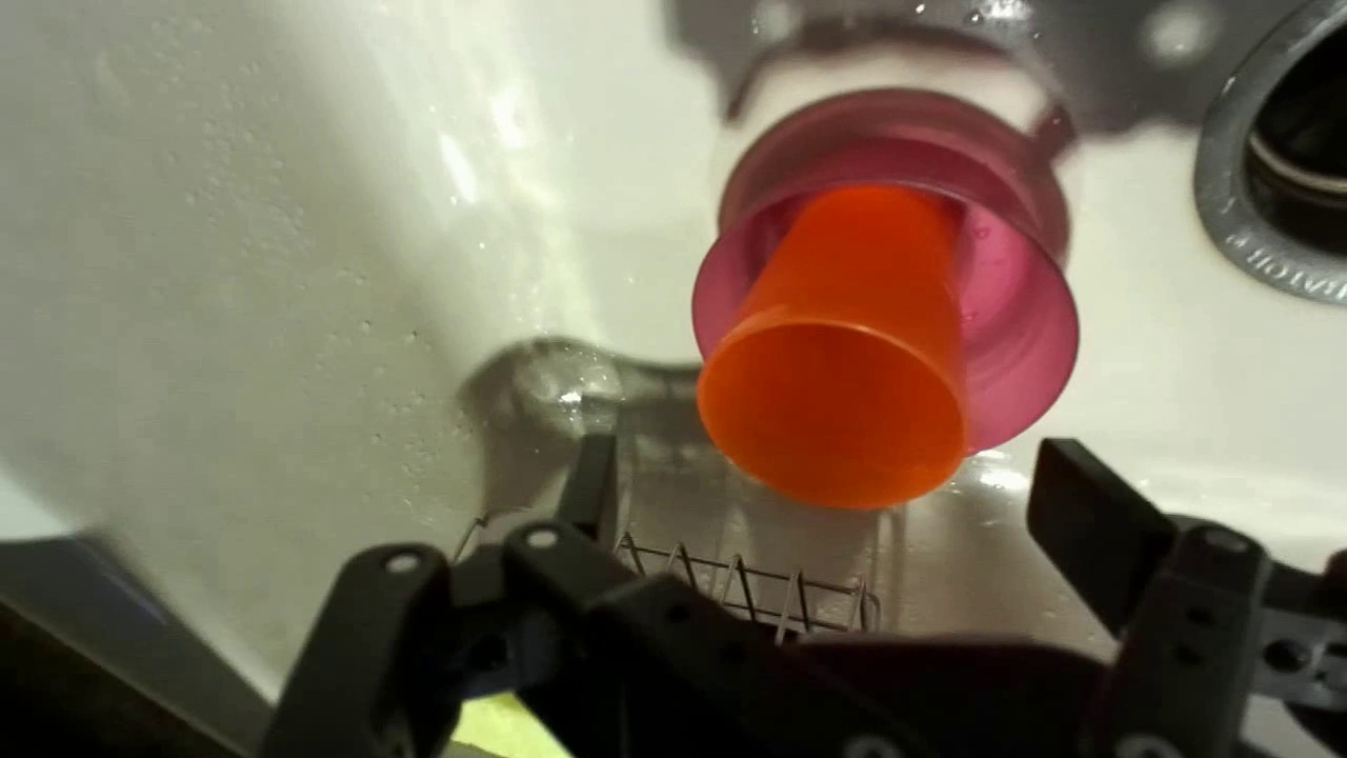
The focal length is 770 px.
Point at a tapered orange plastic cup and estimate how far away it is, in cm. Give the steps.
Location: (829, 387)
Edge pixels: (822, 194), (835, 507)
Span in pixels = √((835 − 822)² + (507 − 194)²) = 313 px
Physical span ≈ 9.7 cm
Depth = focal length × physical span / span in pixels = 770 × 9.7 / 313 = 23.9 cm
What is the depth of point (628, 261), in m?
0.314
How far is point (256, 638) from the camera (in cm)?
28.2
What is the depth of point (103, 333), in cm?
22.0
